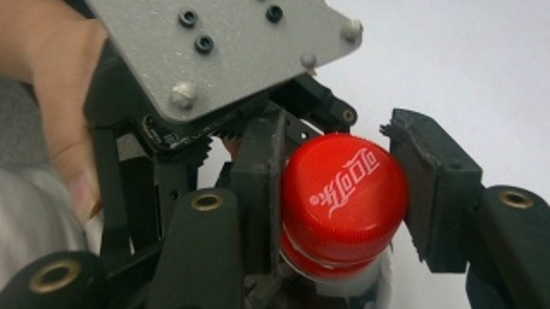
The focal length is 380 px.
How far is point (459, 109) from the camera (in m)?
0.383
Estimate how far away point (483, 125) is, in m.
0.371
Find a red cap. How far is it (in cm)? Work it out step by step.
Position in the image: (342, 192)
Edge pixels: (344, 133), (344, 280)
Size in pixels = 280 - 133 = 147 px
Physical size ≈ 3.5 cm
Depth = focal length * physical size / size in pixels = 380 * 3.5 / 147 = 9.0 cm
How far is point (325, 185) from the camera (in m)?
0.085
